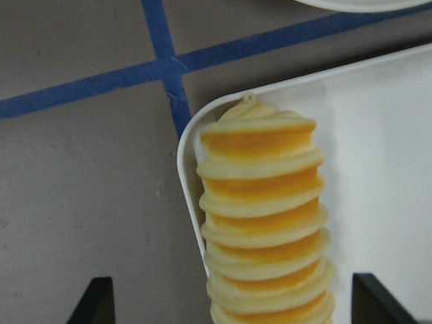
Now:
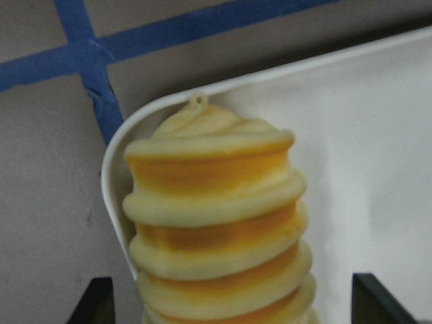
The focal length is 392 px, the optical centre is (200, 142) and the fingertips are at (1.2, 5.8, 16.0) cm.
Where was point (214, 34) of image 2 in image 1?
[258, 53]
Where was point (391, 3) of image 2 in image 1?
[380, 34]
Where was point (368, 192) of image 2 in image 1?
[367, 170]
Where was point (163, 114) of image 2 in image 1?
[221, 109]
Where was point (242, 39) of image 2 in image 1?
[277, 57]
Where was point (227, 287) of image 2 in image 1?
[272, 223]
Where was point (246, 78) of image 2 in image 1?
[281, 84]
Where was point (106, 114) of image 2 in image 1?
[179, 110]
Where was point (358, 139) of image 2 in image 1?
[359, 129]
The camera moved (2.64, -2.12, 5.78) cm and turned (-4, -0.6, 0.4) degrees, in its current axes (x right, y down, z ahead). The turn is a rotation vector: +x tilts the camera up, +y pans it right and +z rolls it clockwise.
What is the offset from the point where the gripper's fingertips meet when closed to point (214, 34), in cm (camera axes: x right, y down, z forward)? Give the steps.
Same point in image 1: (258, 53)
Lens distortion: small
Corrected for the turn = (258, 53) rotated by (4, 0.6, -0.4) degrees = (263, 23)
Shift in x = 263 - 214 = 49 px
Pixels from centre = 263 - 200 = 63 px
Depth = (focal length · move right - pixels from centre · move ahead) / shift = (392 · 2.64 - 63 · 5.78) / 49 = (1034.88 - 364.14) / 49 = 670.74 / 49 = 13.7 cm
Right of the camera = (x - centre x) · depth / focal length = (214 - 200) · 13.7 / 392 = 0.5 cm
Down from the camera = (y - centre y) · depth / focal length = (34 - 142) · 13.7 / 392 = -3.8 cm
Offset = (right, down, depth) - fingertips = (0.5, -3.8, 13.7) - (1.2, 5.8, 16.0) = (-0.7, -9.6, -2.3) cm
Would the fingertips close on that exact spot? no
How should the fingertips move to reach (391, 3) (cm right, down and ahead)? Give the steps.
Same point in image 1: (380, 34)
Lens distortion: small
Corrected for the turn = (380, 34) rotated by (4, 0.6, -0.4) degrees = (388, 2)
Shift in x = 388 - 391 = -3 px, too small to triangulate
Depth by eye ≈ 14.3 cm
Right of the camera = (x - centre x) · depth / focal length = (391 - 200) · 14.3 / 392 = 7.0 cm
Down from the camera = (y - centre y) · depth / focal length = (3 - 142) · 14.3 / 392 = -5.1 cm
Offset = (right, down, depth) - fingertips = (7.0, -5.1, 14.3) - (1.2, 5.8, 16.0) = (5.8, -10.9, -1.7) cm
Would the fingertips close on that exact spot? no
